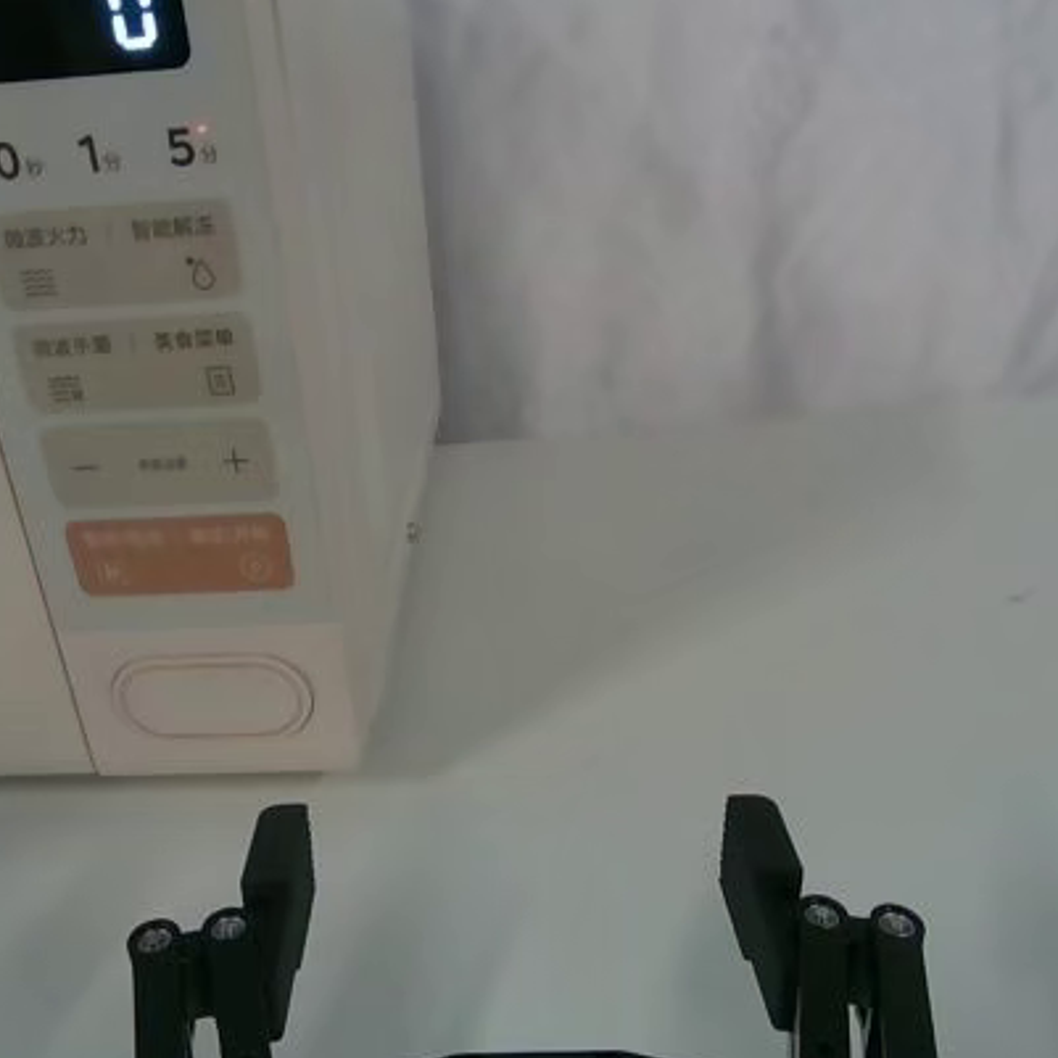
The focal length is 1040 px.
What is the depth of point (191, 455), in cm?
25.7
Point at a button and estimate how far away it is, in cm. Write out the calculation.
Pixel: (212, 695)
Endpoints: (117, 701), (310, 693)
Size in the image = √((310 - 117)² + (701 - 693)²) = 193 px
True size ≈ 5.5 cm
Depth = focal length × true size / size in the image = 1040 × 5.5 / 193 = 29.6 cm
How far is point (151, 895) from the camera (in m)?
0.280
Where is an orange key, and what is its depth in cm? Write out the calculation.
Pixel: (178, 555)
Endpoints: (73, 558), (289, 551)
Size in the image = √((289 - 73)² + (558 - 551)²) = 216 px
True size ≈ 5.7 cm
Depth = focal length × true size / size in the image = 1040 × 5.7 / 216 = 27.4 cm
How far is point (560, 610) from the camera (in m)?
0.395
